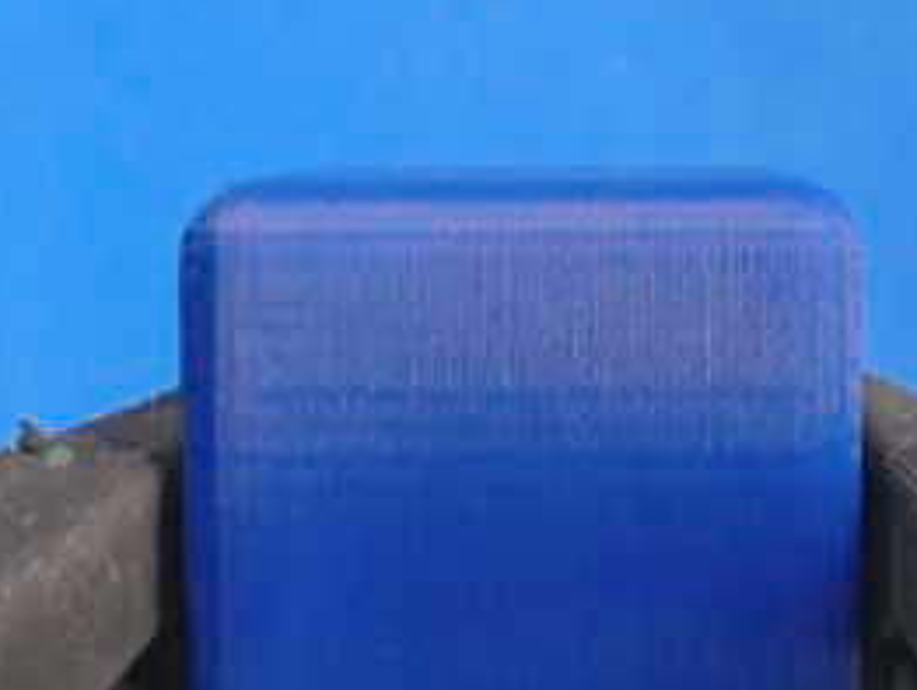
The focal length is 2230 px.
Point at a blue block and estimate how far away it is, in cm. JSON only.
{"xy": [523, 506], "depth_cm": 13.7}
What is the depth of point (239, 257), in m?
0.136
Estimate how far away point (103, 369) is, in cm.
36.0
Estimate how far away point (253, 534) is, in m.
0.137
